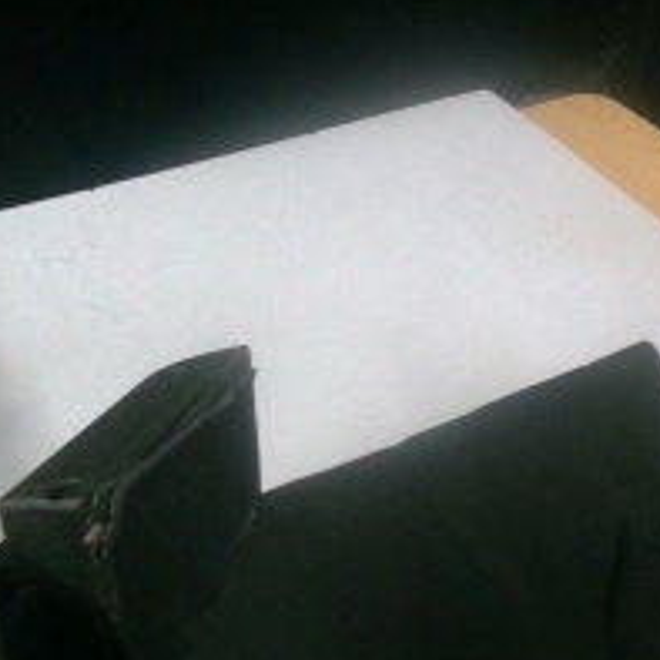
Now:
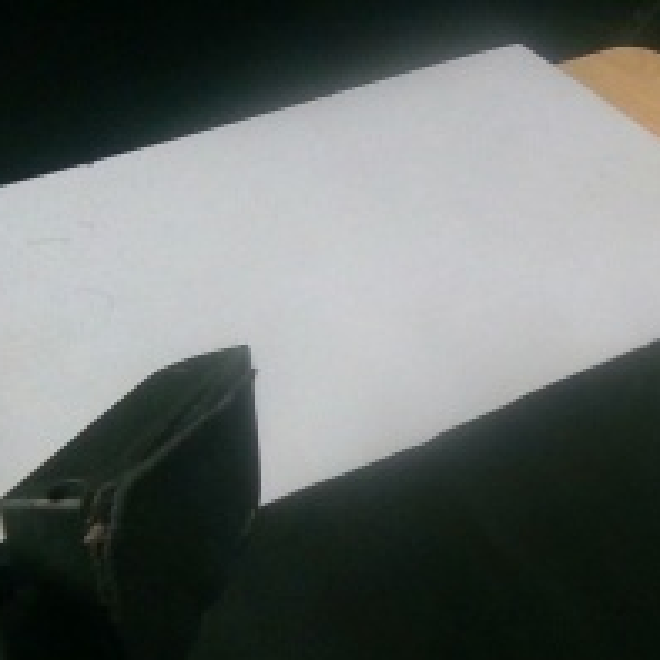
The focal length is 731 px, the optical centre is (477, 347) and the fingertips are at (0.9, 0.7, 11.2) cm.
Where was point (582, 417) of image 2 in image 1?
[532, 425]
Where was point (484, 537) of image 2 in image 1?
[447, 527]
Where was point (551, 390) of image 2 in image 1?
[506, 401]
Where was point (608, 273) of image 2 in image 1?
[558, 300]
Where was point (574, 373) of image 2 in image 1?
[526, 387]
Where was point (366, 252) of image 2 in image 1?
[346, 277]
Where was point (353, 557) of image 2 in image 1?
[335, 543]
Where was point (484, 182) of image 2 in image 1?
[452, 217]
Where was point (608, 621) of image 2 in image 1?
[549, 597]
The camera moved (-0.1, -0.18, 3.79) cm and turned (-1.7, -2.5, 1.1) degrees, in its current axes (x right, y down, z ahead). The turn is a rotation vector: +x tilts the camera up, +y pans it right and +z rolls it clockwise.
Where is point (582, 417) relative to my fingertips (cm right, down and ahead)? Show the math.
Match in image 1: (532, 425)
Lens distortion: small
Corrected for the turn = (532, 425) rotated by (1.7, 2.5, -1.1) degrees = (565, 402)
Shift in x = 565 − 582 = -17 px
Pixels from centre = 565 − 477 = 88 px
Depth = (focal length × move right − pixels from centre × move ahead) / shift = (731 × (-0.1) − 88 × 3.79) / (-17) = (-73.1 − 333.52) / (-17) = -406.62 / (-17) = 23.9 cm
Right of the camera = (x − centre x) × depth / focal length = (582 − 477) × 23.9 / 731 = 3.4 cm
Down from the camera = (y − centre y) × depth / focal length = (417 − 347) × 23.9 / 731 = 2.3 cm
Offset = (right, down, depth) − fingertips = (3.4, 2.3, 23.9) − (0.9, 0.7, 11.2) = (2.5, 1.6, 12.7) cm
Between the fingers? no
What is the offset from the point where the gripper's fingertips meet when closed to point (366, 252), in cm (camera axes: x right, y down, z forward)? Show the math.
Match in image 1: (346, 277)
Lens distortion: small, but there's too little parallax to triangulate reliably
Depth by eye ≈ 30.3 cm
Right of the camera = (x − centre x) × depth / focal length = (366 − 477) × 30.3 / 731 = -4.6 cm
Down from the camera = (y − centre y) × depth / focal length = (252 − 347) × 30.3 / 731 = -3.9 cm
Offset = (right, down, depth) − fingertips = (-4.6, -3.9, 30.3) − (0.9, 0.7, 11.2) = (-5.5, -4.6, 19.1) cm
Between the fingers? no
